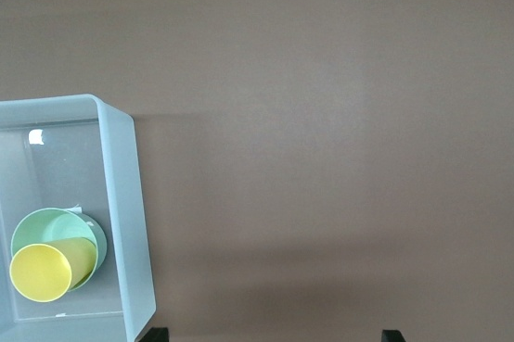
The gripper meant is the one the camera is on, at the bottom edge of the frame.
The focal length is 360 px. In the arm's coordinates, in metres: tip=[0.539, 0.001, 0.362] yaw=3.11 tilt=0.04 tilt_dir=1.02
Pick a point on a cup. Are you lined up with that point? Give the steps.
Cup: pixel (42, 272)
Going straight down, the gripper lands at: (297, 211)
Offset right in the picture ≈ -0.311 m
Offset up in the picture ≈ -0.055 m
Picture right, in the arm's axes = (cos(yaw), sin(yaw)) = (cos(3.11), sin(3.11)) = (-1.000, 0.032)
Picture up, in the arm's axes = (-sin(yaw), cos(yaw)) = (-0.032, -1.000)
Move = offset right * picture right + offset up * picture up = -0.311 * (-1.000, 0.032) + (-0.055) * (-0.032, -1.000) = (0.313, 0.045) m
New position = tip + move = (0.539, 0.001) + (0.313, 0.045) = (0.852, 0.046) m
Distance to move = sqrt(0.313^2 + 0.045^2) = 0.316 m
Lined up (within 0.02 m)? 0.316 >= 0.02, so no
